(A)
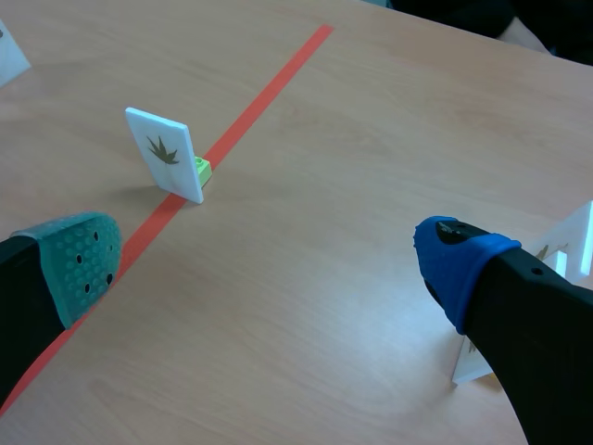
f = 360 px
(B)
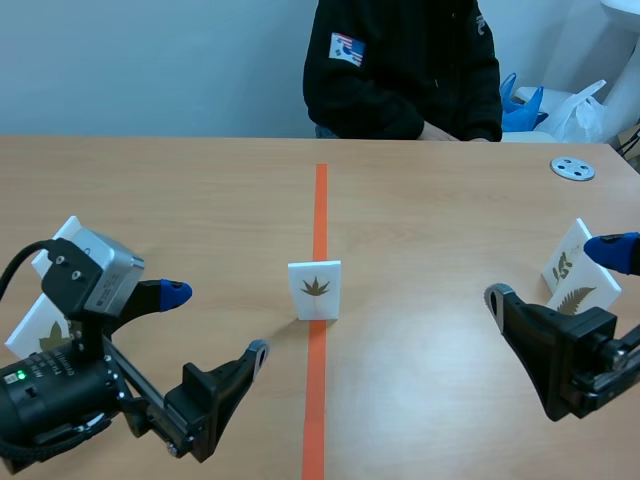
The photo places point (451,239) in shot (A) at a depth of 0.096 meters.
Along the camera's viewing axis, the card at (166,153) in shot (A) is 0.312 meters out.
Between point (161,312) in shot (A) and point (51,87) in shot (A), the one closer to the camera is point (161,312) in shot (A).
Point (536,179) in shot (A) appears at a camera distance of 0.396 meters.
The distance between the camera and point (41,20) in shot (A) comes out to 0.519 meters.
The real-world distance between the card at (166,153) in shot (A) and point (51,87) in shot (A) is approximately 0.258 meters.
